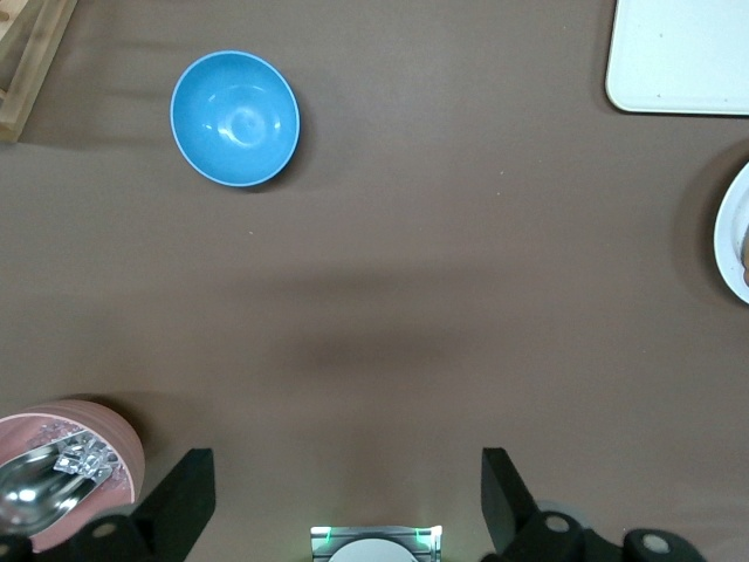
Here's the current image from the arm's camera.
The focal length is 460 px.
If this photo were mirrored left to right, would the blue bowl seen at <235, 110> end up on the left half? -> No.
A person stands in front of the camera, facing it. Which of their hands, right or left, is nearer to the pink bowl seen at <19, 427>? -> Right.
